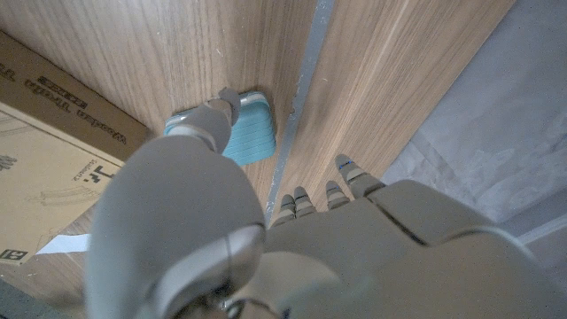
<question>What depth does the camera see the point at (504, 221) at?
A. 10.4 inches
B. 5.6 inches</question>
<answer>A. 10.4 inches</answer>
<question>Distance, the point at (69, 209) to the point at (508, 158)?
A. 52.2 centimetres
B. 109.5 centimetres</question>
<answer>A. 52.2 centimetres</answer>
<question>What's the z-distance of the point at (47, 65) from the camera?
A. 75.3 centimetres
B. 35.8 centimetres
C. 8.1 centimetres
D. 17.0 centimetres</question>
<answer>D. 17.0 centimetres</answer>
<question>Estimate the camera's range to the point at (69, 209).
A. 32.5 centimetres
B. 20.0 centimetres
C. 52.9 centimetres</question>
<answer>B. 20.0 centimetres</answer>
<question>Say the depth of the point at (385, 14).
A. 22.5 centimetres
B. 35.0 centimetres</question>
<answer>A. 22.5 centimetres</answer>
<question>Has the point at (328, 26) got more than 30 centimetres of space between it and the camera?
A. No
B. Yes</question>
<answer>A. No</answer>
